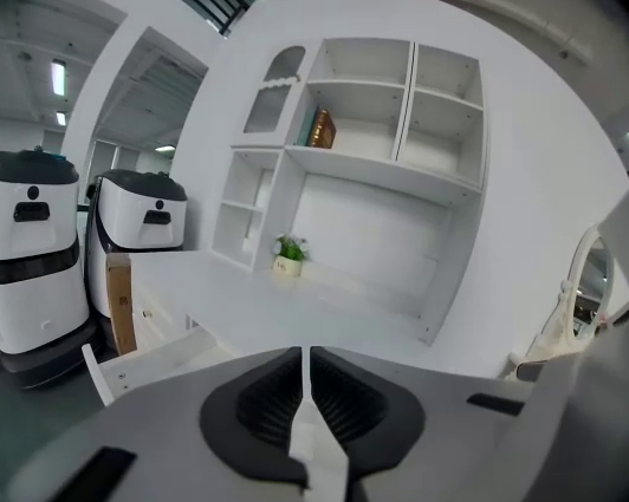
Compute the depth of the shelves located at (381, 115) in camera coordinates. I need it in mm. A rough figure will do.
669
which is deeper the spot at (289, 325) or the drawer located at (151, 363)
spot at (289, 325)
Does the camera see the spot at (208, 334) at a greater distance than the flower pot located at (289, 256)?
No.
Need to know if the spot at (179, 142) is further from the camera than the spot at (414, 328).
Yes.
